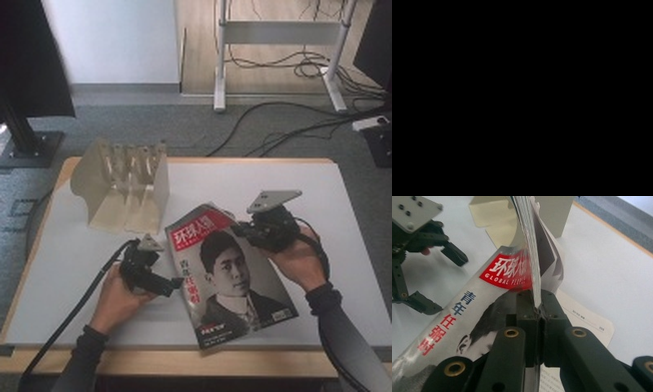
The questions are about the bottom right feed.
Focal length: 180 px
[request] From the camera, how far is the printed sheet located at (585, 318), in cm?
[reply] 27.0 centimetres
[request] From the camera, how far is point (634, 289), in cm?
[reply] 30.8 centimetres
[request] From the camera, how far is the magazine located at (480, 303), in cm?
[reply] 15.4 centimetres
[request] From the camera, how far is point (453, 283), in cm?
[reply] 28.7 centimetres
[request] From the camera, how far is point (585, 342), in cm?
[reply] 6.5 centimetres
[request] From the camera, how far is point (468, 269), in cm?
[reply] 30.5 centimetres
